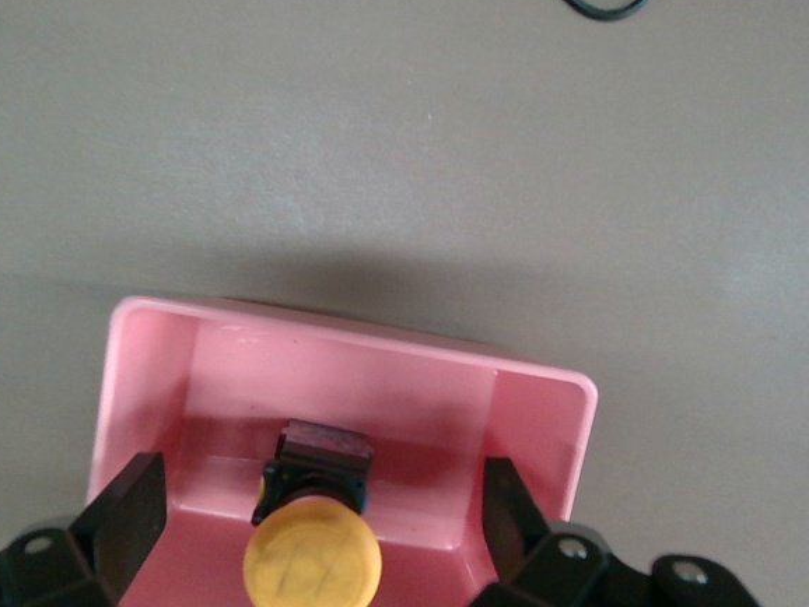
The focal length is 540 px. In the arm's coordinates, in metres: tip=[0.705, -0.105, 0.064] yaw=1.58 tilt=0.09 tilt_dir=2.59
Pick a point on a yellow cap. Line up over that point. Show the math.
Yellow cap: at (312, 554)
Where the gripper would land: (330, 410)
Offset right in the picture ≈ -0.004 m
Offset up in the picture ≈ -0.017 m
Picture right, in the arm's axes = (cos(yaw), sin(yaw)) = (cos(1.58), sin(1.58)) = (-0.009, 1.000)
Picture up, in the arm's axes = (-sin(yaw), cos(yaw)) = (-1.000, -0.009)
Move = offset right × picture right + offset up × picture up = -0.004 × (-0.009, 1.000) + (-0.017) × (-1.000, -0.009) = (0.017, -0.004) m
New position = tip + move = (0.705, -0.105) + (0.017, -0.004) = (0.722, -0.109) m
Distance to move = √(0.017² + (-0.004)²) = 0.017 m
Lined up to begin with (within 0.02 m)? 0.017 < 0.02, so yes
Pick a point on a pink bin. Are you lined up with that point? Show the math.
Pink bin: at (203, 382)
Where the gripper would land: (330, 410)
Offset right in the picture ≈ -0.052 m
Offset up in the picture ≈ 0.013 m
Picture right, in the arm's axes = (cos(yaw), sin(yaw)) = (cos(1.58), sin(1.58)) = (-0.009, 1.000)
Picture up, in the arm's axes = (-sin(yaw), cos(yaw)) = (-1.000, -0.009)
Move = offset right × picture right + offset up × picture up = -0.052 × (-0.009, 1.000) + 0.013 × (-1.000, -0.009) = (-0.013, -0.052) m
New position = tip + move = (0.705, -0.105) + (-0.013, -0.052) = (0.692, -0.157) m
Distance to move = √((-0.013)² + (-0.052)²) = 0.054 m
Lined up (within 0.02 m)? 0.054 ≥ 0.02, so no
